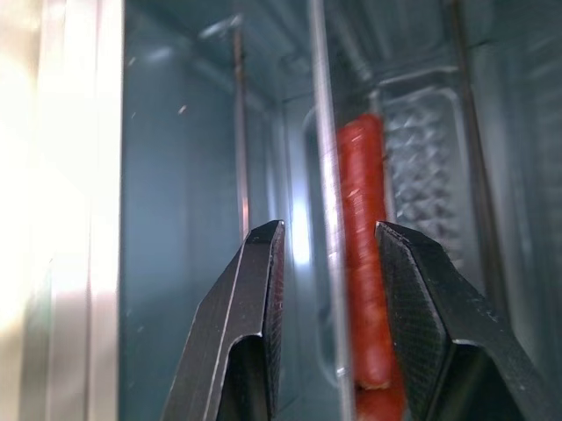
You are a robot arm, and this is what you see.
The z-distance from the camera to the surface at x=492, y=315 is 62 mm.
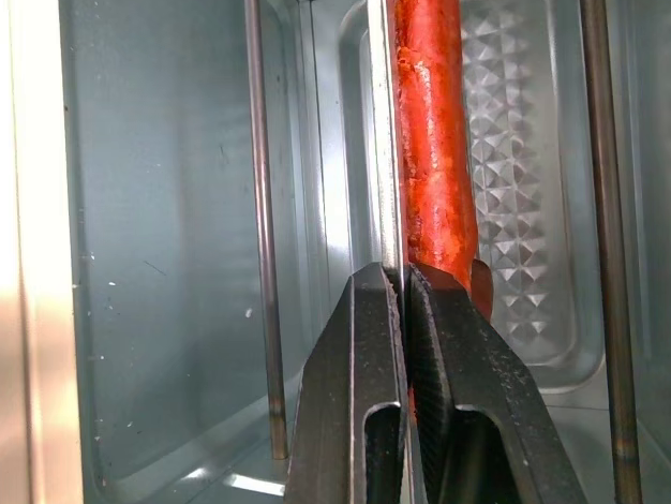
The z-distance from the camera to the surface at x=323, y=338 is 70 mm.
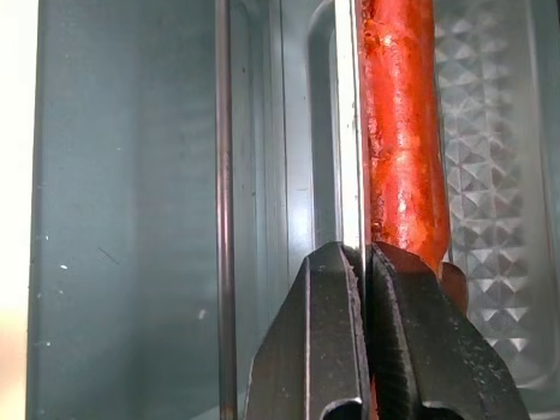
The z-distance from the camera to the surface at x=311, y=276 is 80 mm.
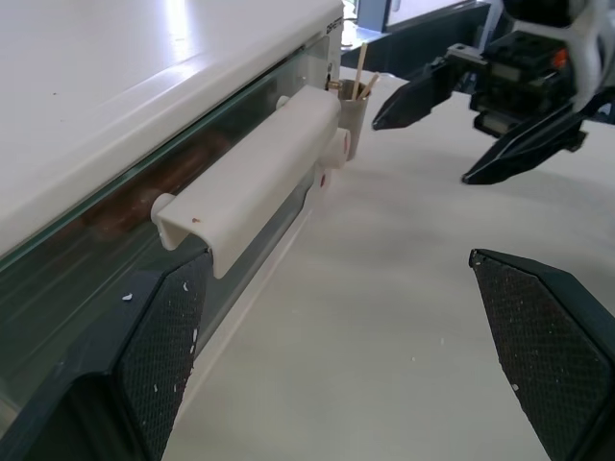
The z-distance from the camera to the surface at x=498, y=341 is 90 mm.
